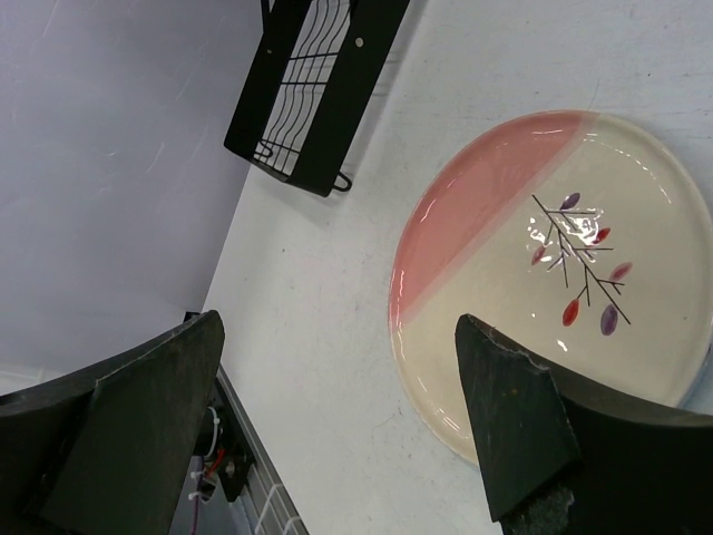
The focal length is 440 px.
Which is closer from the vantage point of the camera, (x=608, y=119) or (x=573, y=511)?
(x=573, y=511)

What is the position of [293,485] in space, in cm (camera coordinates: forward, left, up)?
(43.1, 6.3, -21.0)

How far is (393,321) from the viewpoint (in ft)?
1.101

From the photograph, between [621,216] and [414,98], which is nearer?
[621,216]

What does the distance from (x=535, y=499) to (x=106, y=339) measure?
2.854 feet

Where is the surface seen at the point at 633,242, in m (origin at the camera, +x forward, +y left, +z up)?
(0.208, -0.133, 0.015)

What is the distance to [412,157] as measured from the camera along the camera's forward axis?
0.399 meters

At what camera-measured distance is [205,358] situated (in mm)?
132

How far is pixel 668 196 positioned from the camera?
0.649 ft

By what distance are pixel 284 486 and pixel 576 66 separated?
0.454 meters

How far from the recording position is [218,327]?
0.145 m

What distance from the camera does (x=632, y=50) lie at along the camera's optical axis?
25.2cm

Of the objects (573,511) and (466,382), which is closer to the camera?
(573,511)

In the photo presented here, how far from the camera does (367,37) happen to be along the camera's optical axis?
0.411 meters

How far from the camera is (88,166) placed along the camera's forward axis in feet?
2.285

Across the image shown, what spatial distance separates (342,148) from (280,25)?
30.6 cm

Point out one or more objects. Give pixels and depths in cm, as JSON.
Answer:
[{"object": "pink-and-white plate", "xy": [557, 268], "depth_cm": 23.8}]

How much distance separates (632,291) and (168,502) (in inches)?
8.17
